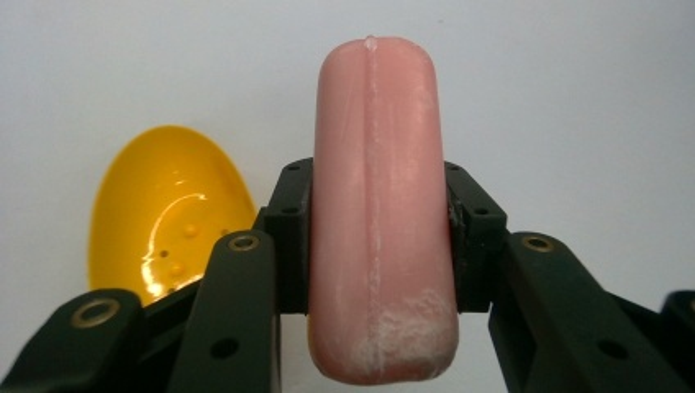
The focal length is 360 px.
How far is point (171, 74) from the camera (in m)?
0.251
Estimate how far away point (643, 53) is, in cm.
33.4
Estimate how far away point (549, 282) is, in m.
0.064
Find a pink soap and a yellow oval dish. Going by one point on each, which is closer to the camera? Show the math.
Pink soap: pixel (377, 203), depth ≈ 8.2 cm
Yellow oval dish: pixel (168, 215), depth ≈ 18.6 cm
Depths: 8.2 < 18.6
Closer: pink soap
